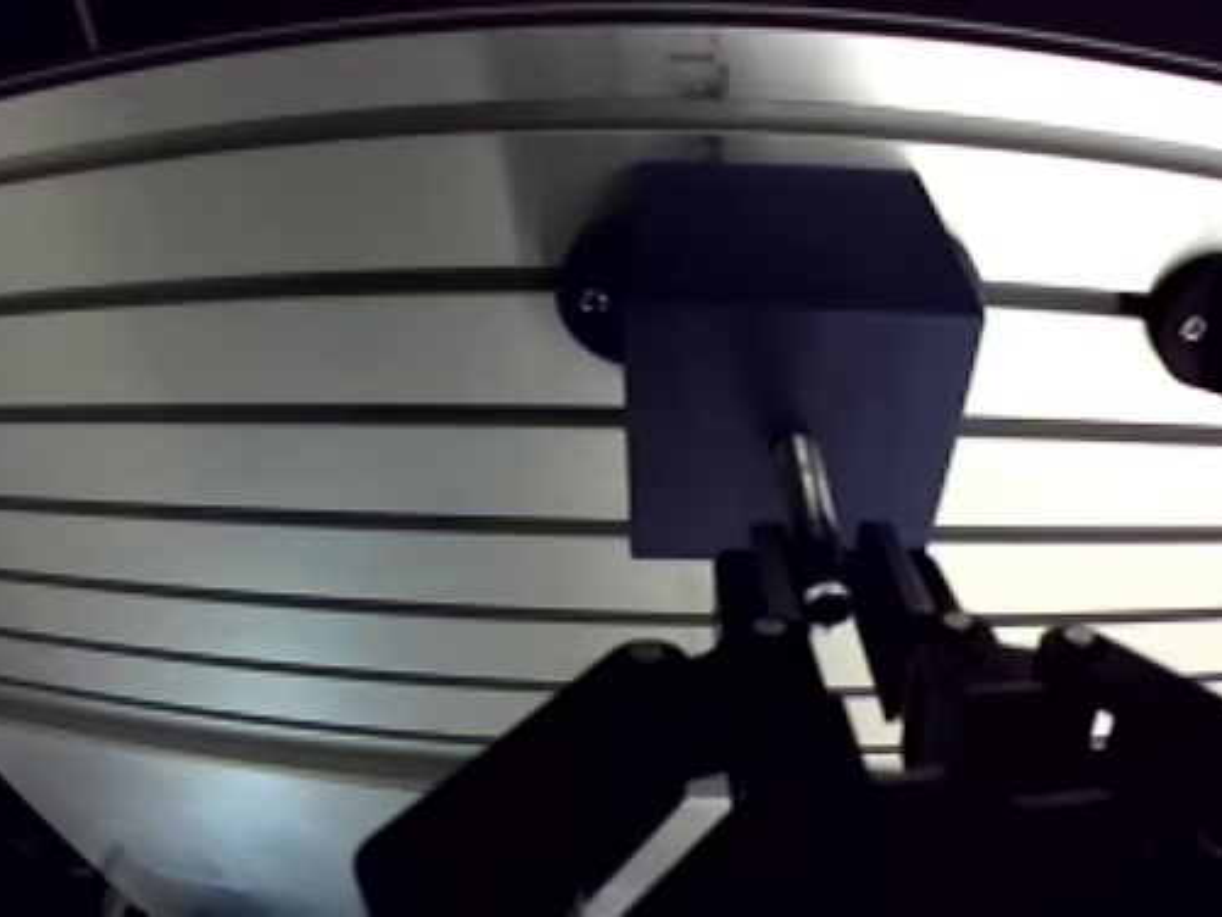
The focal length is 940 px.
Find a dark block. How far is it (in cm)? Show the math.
Pixel: (801, 298)
Endpoints: (625, 360), (971, 360)
Size in pixels = 971 - 625 = 346 px
Real size ~ 7.2 cm
Depth = focal length * real size / size in pixels = 940 * 7.2 / 346 = 19.6 cm
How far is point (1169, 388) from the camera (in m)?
0.27
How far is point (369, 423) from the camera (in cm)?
29.9
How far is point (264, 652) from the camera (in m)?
0.39
